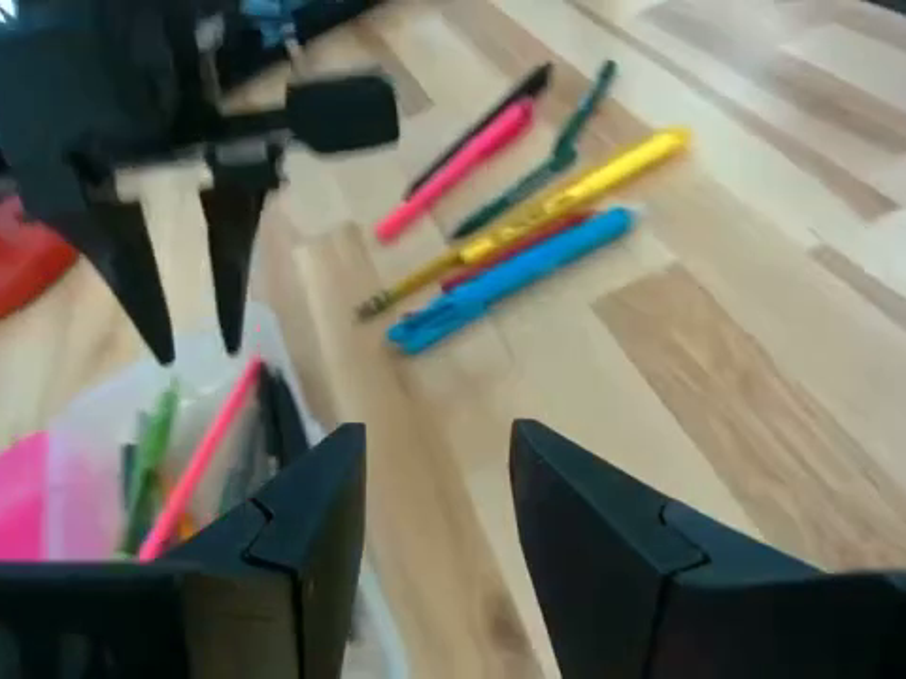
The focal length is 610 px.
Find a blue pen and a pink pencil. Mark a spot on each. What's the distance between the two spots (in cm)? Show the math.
Blue pen: at (459, 304), depth ~ 30.7 cm
Pink pencil: at (174, 508), depth ~ 27.9 cm
Difference in the image plane ~ 16.4 cm
Depth difference = 30.7 - 27.9 = 2.8 cm
Total distance = sqrt(difference in the image plane**2 + depth difference**2) = sqrt(16.4**2 + 2.8**2) = 16.6 cm
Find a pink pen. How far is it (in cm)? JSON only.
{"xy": [508, 125], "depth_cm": 38.3}
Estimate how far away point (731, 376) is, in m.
0.244
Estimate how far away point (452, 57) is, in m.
0.481
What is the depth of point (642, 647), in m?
0.062
